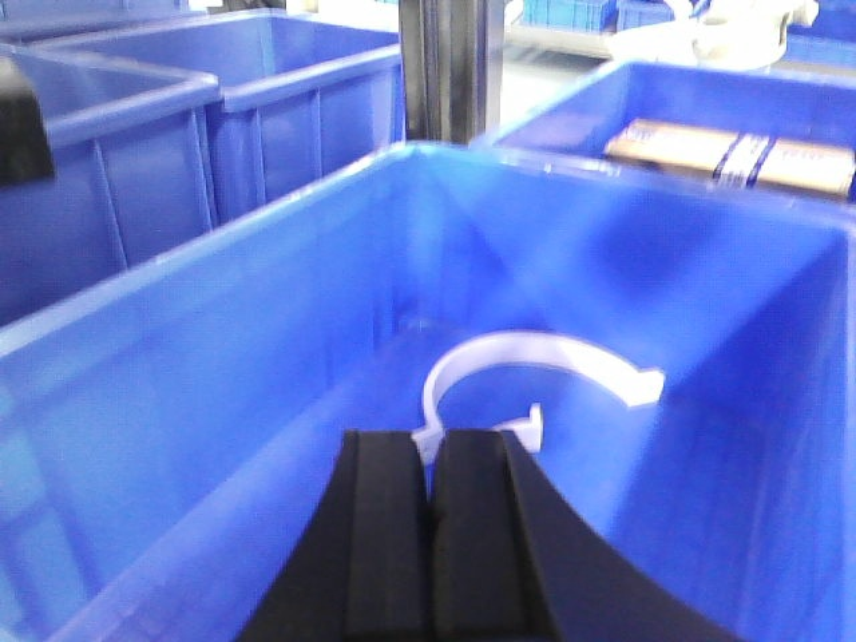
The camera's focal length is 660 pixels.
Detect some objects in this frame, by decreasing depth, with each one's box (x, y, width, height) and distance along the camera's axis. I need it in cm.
- brown cardboard box: [605, 119, 251, 80]; 73.0 cm
- blue plastic bin: [473, 63, 383, 96]; 72.9 cm
- blue plastic bin: [47, 9, 357, 214]; 70.2 cm
- blue plastic bin: [0, 45, 218, 280]; 55.2 cm
- white curved plastic part: [413, 330, 252, 134]; 48.7 cm
- blue plastic bin: [0, 146, 856, 496]; 36.0 cm

